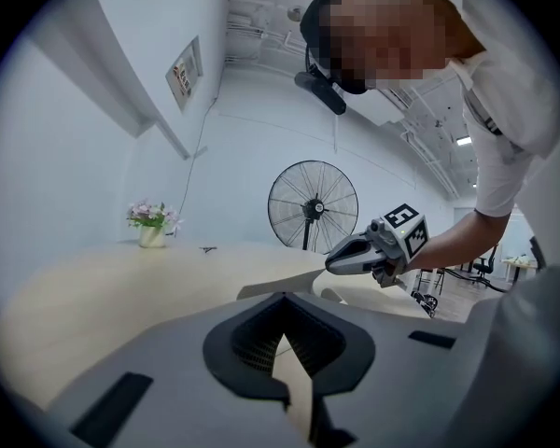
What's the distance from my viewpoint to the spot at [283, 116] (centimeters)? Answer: The camera is 165.2 cm from the spot at [283, 116].
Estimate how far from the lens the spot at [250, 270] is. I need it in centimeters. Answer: 39.5 cm.
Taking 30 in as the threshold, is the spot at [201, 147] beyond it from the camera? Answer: yes
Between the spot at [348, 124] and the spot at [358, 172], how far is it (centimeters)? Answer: Estimated: 86.0 cm.
